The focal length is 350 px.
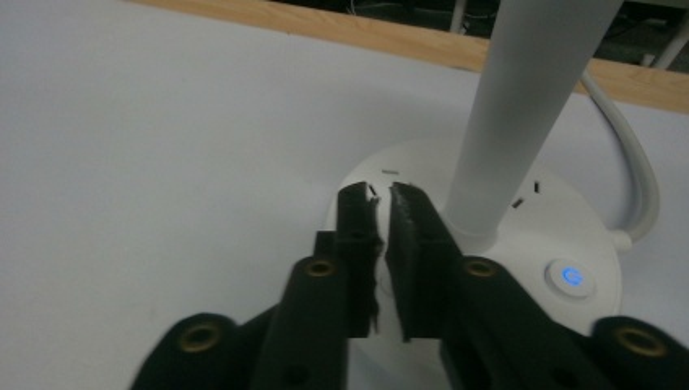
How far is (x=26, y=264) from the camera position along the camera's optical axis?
17.0 cm

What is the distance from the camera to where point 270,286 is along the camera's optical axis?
161mm

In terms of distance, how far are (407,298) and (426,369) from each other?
0.05m

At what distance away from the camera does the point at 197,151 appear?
8.57 inches

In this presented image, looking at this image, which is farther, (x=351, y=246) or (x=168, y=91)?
(x=168, y=91)

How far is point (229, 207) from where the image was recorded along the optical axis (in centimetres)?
19.0

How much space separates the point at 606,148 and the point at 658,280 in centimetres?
8.8

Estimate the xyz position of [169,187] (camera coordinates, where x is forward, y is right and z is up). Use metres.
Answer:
(0.200, -0.099, 0.004)

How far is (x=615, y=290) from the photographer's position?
0.414ft

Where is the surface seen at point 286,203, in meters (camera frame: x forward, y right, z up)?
(0.191, -0.031, -0.005)

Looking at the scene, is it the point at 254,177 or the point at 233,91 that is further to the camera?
the point at 233,91

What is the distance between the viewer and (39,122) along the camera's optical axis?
0.782 ft

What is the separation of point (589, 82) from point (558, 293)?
7.82 inches

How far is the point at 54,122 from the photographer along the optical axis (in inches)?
9.37

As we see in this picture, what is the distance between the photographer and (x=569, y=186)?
156 millimetres

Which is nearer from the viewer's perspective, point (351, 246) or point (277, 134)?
point (351, 246)

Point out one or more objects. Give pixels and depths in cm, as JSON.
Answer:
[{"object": "small button", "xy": [574, 277], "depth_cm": 12.7}, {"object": "straight stem", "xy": [522, 106], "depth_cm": 8.7}]

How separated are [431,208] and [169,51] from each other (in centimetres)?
29.4
